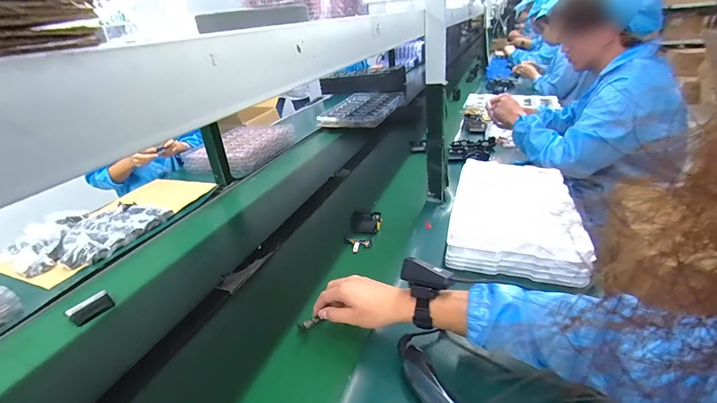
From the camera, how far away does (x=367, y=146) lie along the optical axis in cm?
158.7

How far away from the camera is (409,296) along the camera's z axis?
0.502m

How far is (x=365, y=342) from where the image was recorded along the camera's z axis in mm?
579

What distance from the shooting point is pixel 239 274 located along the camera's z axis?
738 mm

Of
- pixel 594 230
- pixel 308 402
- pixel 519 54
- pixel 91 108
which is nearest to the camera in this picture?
pixel 91 108

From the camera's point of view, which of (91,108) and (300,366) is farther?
(300,366)

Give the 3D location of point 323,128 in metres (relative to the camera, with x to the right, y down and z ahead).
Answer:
(-0.157, -0.329, 1.619)

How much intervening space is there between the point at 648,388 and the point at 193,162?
138.7 centimetres

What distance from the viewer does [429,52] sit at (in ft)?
2.558

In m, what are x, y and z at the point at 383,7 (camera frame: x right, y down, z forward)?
(0.082, -0.632, 1.166)

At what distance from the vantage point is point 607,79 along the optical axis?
949 mm

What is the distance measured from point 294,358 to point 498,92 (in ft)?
5.702

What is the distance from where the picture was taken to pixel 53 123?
145 mm

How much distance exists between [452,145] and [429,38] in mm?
523

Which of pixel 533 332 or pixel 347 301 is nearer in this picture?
pixel 533 332

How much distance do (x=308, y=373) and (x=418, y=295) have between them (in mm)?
214

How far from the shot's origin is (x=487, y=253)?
2.177ft

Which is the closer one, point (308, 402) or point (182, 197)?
point (308, 402)

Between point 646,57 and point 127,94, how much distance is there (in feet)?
3.876

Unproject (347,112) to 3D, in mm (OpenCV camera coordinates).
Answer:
(-53, -425, 1713)

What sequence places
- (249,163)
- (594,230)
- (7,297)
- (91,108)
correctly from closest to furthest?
1. (91,108)
2. (7,297)
3. (594,230)
4. (249,163)

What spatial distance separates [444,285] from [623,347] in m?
0.195

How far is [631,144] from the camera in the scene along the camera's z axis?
36.55 inches
